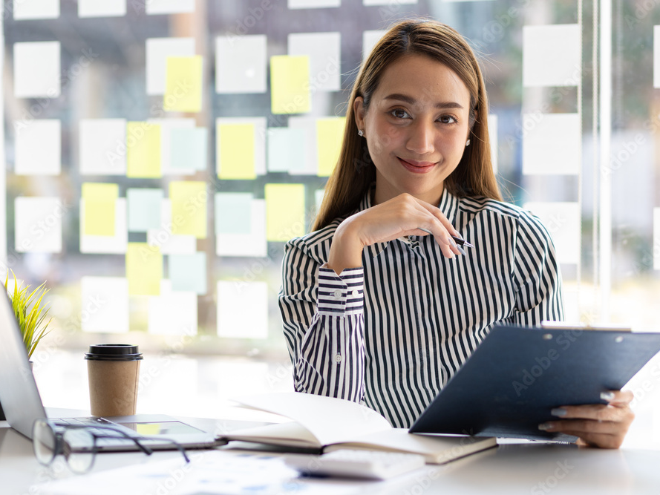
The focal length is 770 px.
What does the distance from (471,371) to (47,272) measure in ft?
11.1

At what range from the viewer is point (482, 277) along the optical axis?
5.81ft

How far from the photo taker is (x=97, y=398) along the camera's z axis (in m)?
1.42

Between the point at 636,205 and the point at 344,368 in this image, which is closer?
the point at 344,368

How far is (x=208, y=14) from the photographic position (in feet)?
11.8

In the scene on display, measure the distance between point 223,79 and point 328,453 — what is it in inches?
111

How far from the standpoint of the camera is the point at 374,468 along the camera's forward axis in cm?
92

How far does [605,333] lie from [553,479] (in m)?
0.20

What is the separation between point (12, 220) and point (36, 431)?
10.7 feet

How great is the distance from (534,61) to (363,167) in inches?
61.8

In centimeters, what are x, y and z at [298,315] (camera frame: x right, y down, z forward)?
(-8, 16, 180)

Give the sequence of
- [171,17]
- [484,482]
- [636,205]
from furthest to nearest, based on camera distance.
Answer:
1. [171,17]
2. [636,205]
3. [484,482]

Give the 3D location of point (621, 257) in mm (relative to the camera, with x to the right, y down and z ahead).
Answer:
(1201, 40, 3130)

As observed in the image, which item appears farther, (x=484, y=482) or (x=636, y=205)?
(x=636, y=205)

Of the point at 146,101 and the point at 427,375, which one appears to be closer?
the point at 427,375

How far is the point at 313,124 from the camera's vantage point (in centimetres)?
348

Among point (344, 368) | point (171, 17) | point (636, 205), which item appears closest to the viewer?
point (344, 368)

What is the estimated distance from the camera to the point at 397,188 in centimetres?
188

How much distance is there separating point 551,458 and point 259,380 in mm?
2520

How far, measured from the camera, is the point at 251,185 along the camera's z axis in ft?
11.7

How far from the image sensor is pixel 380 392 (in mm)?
1767

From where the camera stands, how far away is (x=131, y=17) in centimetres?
371

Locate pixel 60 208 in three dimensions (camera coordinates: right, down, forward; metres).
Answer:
(-1.36, -0.20, 3.90)
